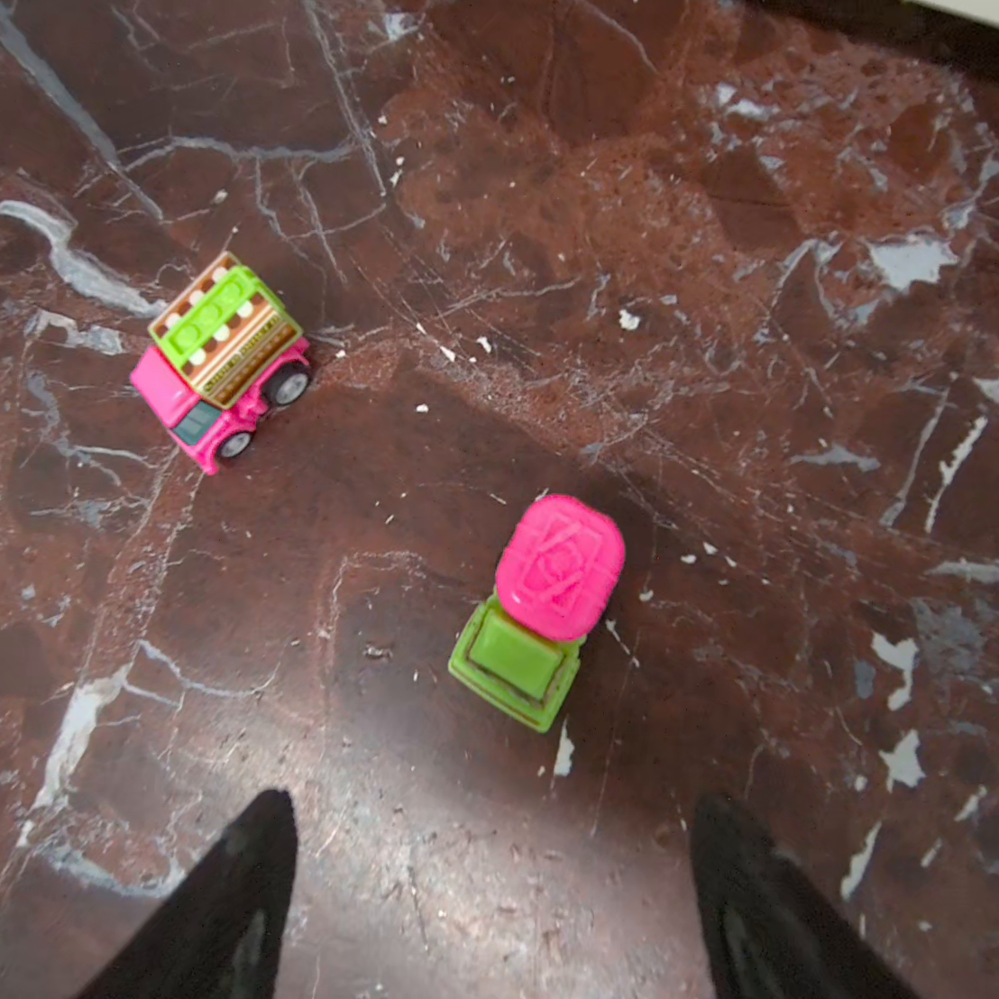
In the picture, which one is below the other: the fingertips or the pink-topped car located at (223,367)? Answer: The fingertips
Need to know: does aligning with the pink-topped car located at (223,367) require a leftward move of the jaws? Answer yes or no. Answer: Yes
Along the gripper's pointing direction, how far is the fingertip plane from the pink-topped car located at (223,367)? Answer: 3.5 inches
